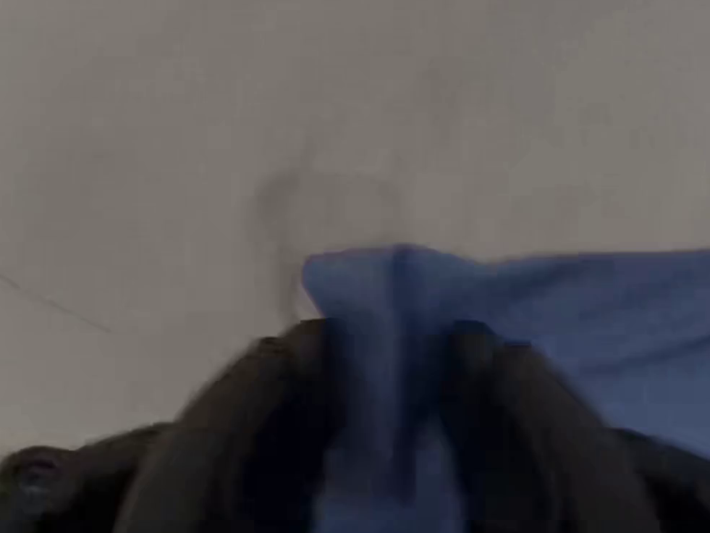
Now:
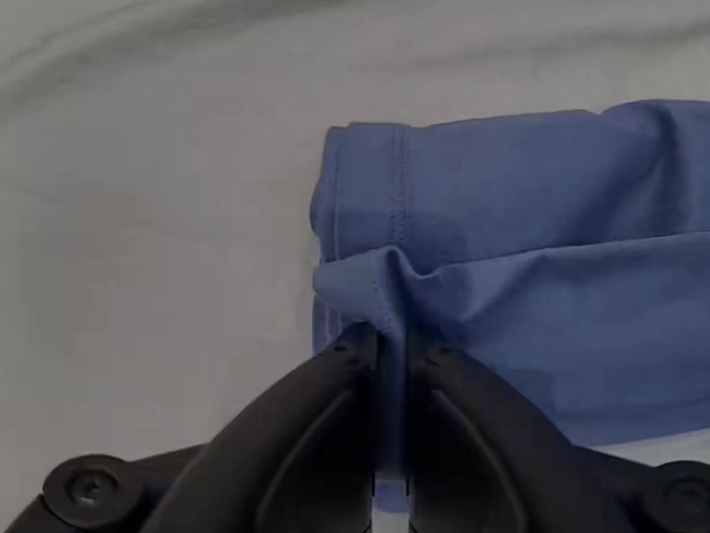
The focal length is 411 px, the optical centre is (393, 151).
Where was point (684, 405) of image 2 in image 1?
moved
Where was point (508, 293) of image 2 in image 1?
moved
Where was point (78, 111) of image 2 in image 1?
out of view
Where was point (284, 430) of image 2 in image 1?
on the gripper
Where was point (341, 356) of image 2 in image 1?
on the gripper
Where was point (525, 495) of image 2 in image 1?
on the gripper
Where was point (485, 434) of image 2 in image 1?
on the gripper
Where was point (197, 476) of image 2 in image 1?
on the gripper
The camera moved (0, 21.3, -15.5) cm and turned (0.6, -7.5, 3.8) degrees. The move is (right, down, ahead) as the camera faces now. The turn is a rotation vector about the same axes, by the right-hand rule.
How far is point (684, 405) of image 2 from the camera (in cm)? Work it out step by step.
In image 1: it moved, so can't triangulate
Depth ≈ 9.4 cm
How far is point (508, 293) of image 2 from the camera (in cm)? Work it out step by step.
In image 1: it moved, so can't triangulate
Depth ≈ 10.7 cm
